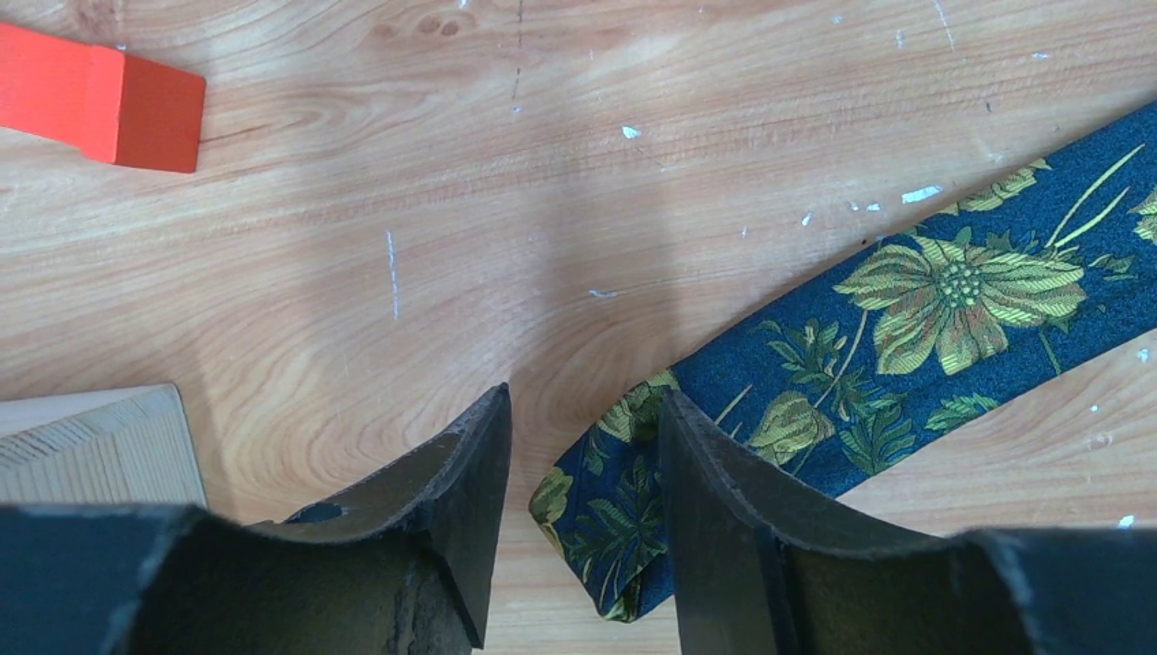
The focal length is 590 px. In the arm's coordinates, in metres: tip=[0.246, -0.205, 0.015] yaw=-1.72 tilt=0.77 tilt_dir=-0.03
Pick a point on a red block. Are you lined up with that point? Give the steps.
Red block: at (90, 96)
Where the gripper would land if lowered vertically: (585, 396)
Offset right in the picture: about -0.110 m
Offset up in the picture: about 0.070 m
Picture right, in the arm's axes = (cos(yaw), sin(yaw)) = (cos(-1.72), sin(-1.72)) = (-0.149, -0.989)
Picture up, in the arm's axes = (-sin(yaw), cos(yaw)) = (0.989, -0.149)
Move = offset right * picture right + offset up * picture up = -0.110 * (-0.149, -0.989) + 0.070 * (0.989, -0.149) = (0.086, 0.098) m
Target = tip + move = (0.246, -0.205) + (0.086, 0.098) = (0.332, -0.107) m
Length of the move = sqrt(0.086^2 + 0.098^2) = 0.130 m
Lined up (within 0.02 m)? 0.130 >= 0.02, so no
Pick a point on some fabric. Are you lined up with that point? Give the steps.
Fabric: at (998, 294)
Where the gripper would land if lowered vertically: (585, 396)
Offset right in the picture: about 0.096 m
Offset up in the picture: about 0.030 m
Picture right, in the arm's axes = (cos(yaw), sin(yaw)) = (cos(-1.72), sin(-1.72)) = (-0.149, -0.989)
Picture up, in the arm's axes = (-sin(yaw), cos(yaw)) = (0.989, -0.149)
Move = offset right * picture right + offset up * picture up = 0.096 * (-0.149, -0.989) + 0.030 * (0.989, -0.149) = (0.015, -0.099) m
Target = tip + move = (0.246, -0.205) + (0.015, -0.099) = (0.261, -0.304) m
Length of the move = sqrt(0.015^2 + (-0.099)^2) = 0.100 m
Lined up (within 0.02 m)? 0.100 >= 0.02, so no
